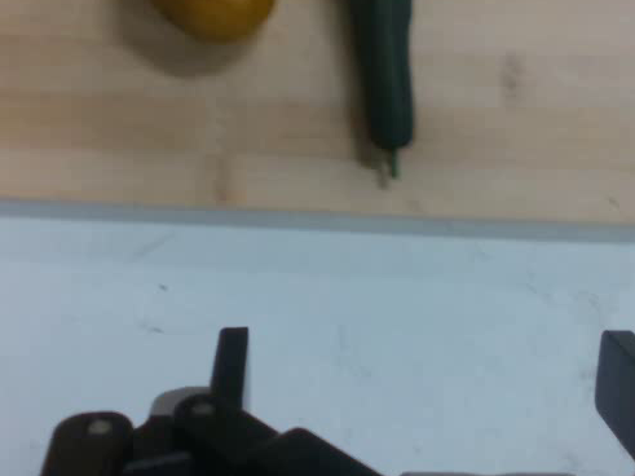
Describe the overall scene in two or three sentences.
A wooden surface with a long dark green vegetable and a rounded yellow-orange item on it fills the top of the view. Below it is a white surface with a few faint marks. Black gripper parts show at the bottom left and right, with nothing held between them.

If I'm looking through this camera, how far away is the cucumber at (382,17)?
30.4 cm

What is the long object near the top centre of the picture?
A dark green cucumber

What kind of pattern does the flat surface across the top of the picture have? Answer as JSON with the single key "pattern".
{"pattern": "wood grain"}

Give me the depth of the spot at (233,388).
14.1 cm

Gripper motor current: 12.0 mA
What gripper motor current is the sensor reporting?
The gripper motor current is 12.0 mA.

